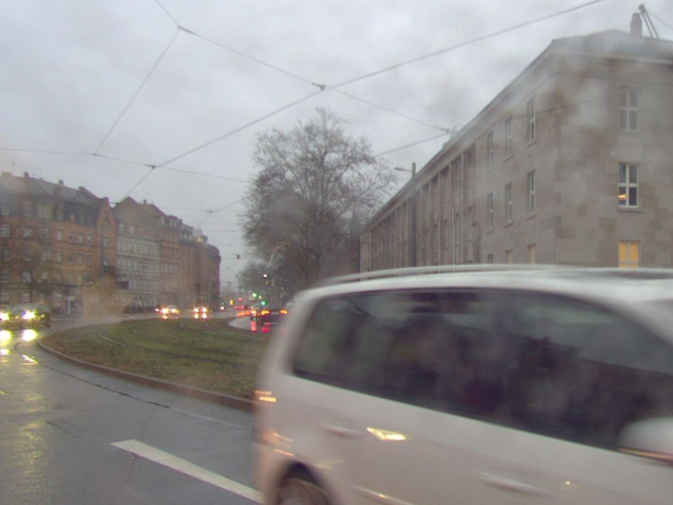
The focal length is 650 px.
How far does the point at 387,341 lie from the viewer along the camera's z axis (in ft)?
10.8

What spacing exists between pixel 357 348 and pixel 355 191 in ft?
186

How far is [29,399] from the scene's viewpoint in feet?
36.0

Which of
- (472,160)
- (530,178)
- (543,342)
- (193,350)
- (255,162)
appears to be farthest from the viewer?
(255,162)

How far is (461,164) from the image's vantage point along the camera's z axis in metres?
44.0

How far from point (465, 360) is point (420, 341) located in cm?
40

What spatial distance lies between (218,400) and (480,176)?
3247cm

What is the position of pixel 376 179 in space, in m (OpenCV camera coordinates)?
(3.53, -6.12, 57.12)

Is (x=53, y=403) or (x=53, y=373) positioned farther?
(x=53, y=373)

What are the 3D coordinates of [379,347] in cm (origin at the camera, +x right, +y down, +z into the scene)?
(22, 46, 326)

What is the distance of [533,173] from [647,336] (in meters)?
30.7

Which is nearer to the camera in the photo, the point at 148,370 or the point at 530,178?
the point at 148,370

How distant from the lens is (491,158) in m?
38.5

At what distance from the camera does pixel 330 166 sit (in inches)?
2195

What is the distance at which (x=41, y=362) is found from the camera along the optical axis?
1856cm

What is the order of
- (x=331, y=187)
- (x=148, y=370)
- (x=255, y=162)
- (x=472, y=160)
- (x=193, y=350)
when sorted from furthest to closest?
1. (x=331, y=187)
2. (x=255, y=162)
3. (x=472, y=160)
4. (x=193, y=350)
5. (x=148, y=370)

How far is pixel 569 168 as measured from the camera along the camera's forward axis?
2826 centimetres

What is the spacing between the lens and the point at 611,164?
93.5 ft

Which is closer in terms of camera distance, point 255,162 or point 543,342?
point 543,342

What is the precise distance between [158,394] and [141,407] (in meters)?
1.21

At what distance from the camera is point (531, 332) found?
2525 mm

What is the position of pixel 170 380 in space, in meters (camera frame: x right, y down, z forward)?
(-2.84, 2.19, 11.87)

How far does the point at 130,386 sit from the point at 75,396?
3.59ft
